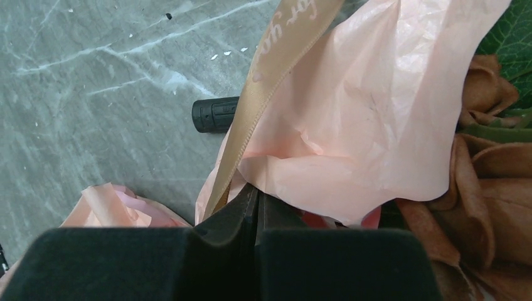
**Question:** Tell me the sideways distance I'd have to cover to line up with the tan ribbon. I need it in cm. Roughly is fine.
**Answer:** It comes to 2 centimetres to the right.

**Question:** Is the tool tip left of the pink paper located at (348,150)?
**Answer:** Yes.

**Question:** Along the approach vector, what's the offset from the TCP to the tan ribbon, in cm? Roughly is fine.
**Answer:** 4 centimetres or so.

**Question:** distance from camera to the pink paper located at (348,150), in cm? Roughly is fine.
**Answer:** Estimated at 10 centimetres.

